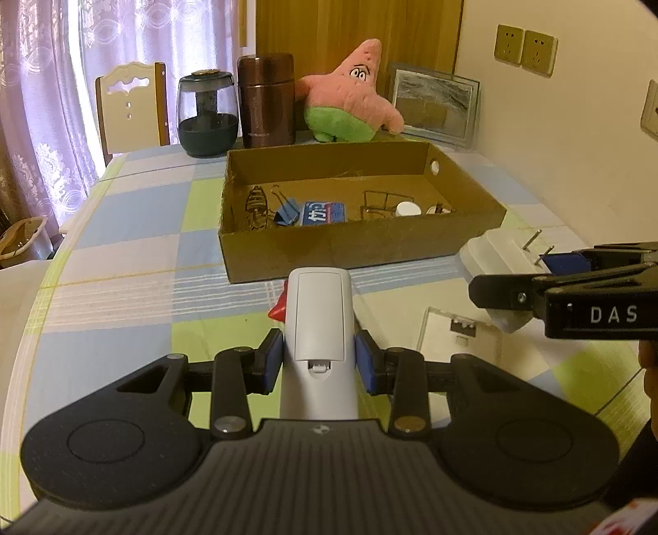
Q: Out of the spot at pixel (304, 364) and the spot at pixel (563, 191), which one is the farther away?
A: Probably the spot at pixel (563, 191).
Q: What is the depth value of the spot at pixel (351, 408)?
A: About 127 mm from the camera.
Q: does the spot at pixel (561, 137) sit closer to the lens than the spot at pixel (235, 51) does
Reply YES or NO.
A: YES.
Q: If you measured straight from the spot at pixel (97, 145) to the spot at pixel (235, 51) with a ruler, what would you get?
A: Somewhere around 808 mm.
